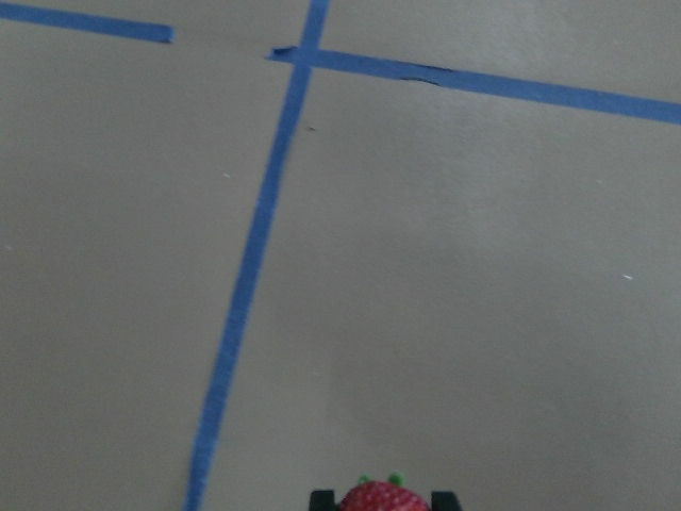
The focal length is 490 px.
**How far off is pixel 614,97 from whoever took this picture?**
23.1 cm

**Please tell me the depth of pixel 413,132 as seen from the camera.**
23.6 cm

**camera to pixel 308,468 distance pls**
21.0 cm

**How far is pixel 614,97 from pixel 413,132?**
9.6 cm

